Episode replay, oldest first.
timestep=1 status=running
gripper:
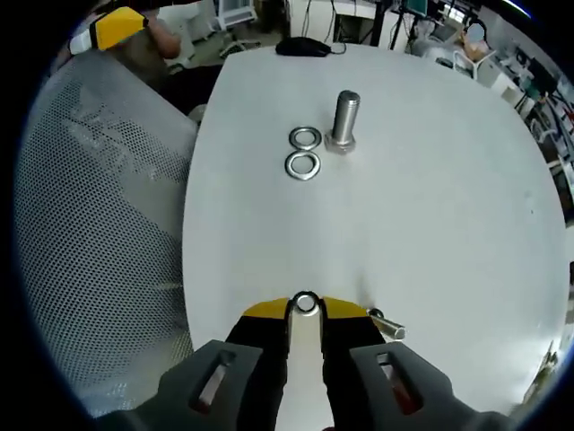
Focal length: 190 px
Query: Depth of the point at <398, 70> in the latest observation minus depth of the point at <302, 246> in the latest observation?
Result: 109 mm behind.
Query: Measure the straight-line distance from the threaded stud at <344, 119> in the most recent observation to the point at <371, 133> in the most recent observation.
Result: It comes to 70 mm.
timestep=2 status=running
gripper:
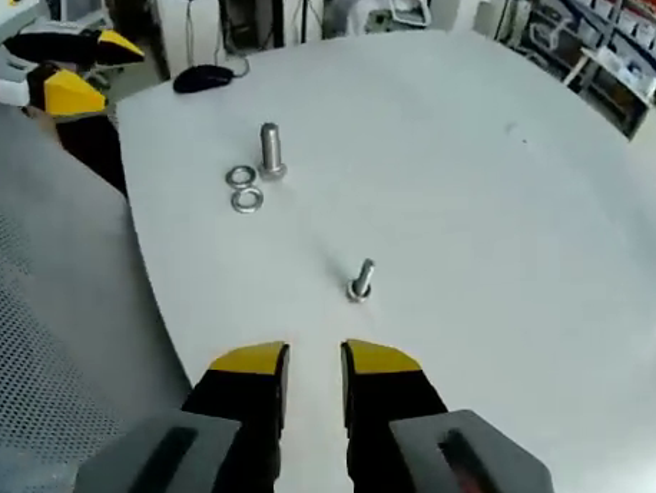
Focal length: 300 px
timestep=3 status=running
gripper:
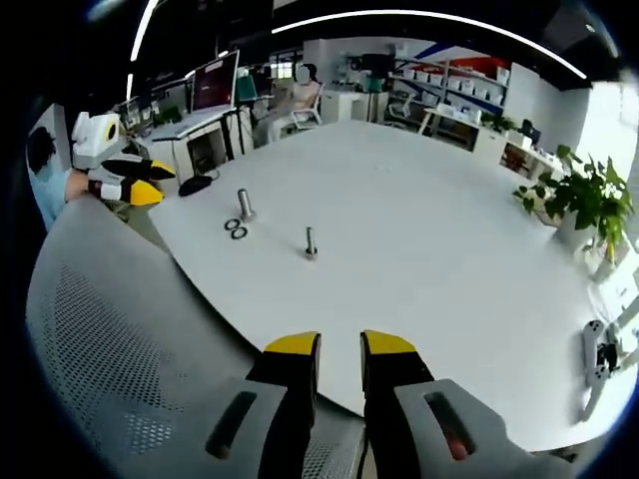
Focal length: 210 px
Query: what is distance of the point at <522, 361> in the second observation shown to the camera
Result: It's roughly 241 mm from the lens.
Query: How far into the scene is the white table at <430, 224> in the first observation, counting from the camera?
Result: It's roughly 163 mm from the lens.
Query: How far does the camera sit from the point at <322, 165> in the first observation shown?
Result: Estimated at 189 mm.
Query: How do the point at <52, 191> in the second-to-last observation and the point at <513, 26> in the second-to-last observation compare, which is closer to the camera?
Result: The point at <52, 191> in the second-to-last observation, I think.
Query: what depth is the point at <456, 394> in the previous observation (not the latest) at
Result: That's 227 mm.
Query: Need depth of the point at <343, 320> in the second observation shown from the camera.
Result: Roughly 261 mm.
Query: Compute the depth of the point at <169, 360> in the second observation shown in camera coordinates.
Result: Close to 231 mm.
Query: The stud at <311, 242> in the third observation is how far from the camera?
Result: Close to 317 mm.
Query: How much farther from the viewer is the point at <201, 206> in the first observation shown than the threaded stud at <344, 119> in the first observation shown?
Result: My estimate is 26 mm.
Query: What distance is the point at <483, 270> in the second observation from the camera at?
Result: Approximately 296 mm.
